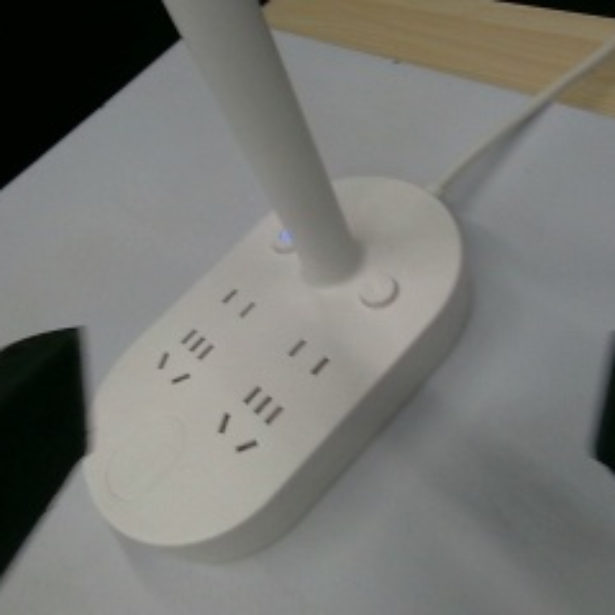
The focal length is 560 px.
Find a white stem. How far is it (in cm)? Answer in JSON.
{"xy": [260, 121], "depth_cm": 16.2}
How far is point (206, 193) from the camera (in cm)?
33.6
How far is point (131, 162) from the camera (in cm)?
38.6
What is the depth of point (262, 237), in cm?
25.3
